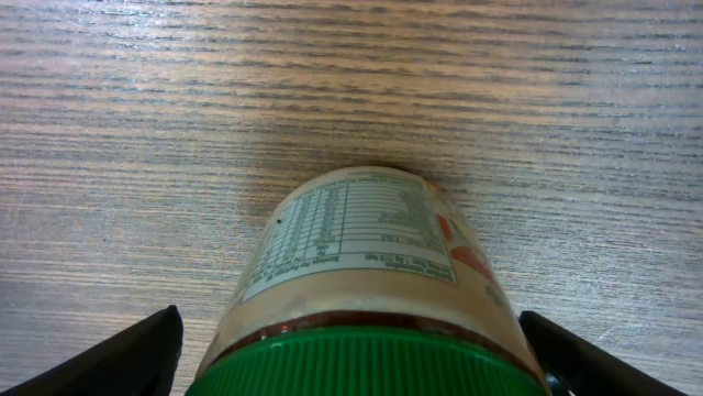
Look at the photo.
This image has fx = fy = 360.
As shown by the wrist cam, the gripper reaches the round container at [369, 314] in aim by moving up.
